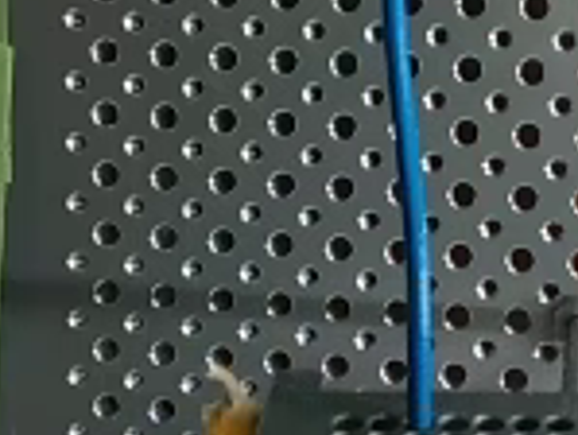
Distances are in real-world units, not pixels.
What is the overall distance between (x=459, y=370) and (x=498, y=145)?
0.251ft

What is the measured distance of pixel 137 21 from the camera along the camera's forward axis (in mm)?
397

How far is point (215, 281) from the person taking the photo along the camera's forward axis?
0.397m

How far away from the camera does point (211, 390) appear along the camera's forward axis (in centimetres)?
40.2

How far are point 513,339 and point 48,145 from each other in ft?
0.552

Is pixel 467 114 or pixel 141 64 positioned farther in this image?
pixel 141 64

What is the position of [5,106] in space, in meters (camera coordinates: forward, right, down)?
(0.408, -0.093, -0.036)

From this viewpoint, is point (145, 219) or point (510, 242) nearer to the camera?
point (510, 242)

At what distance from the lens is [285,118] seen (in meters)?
0.390

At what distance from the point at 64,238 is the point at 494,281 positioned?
0.480 feet

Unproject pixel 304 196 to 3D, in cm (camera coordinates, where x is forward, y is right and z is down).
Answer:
(38.6, 0.5, -0.7)

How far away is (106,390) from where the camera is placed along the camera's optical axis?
1.347 feet

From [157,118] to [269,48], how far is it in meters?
0.046

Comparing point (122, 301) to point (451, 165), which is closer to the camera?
point (451, 165)

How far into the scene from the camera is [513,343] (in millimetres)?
373

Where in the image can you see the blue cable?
[401,133]

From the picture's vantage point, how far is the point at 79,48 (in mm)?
400

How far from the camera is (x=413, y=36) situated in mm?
371
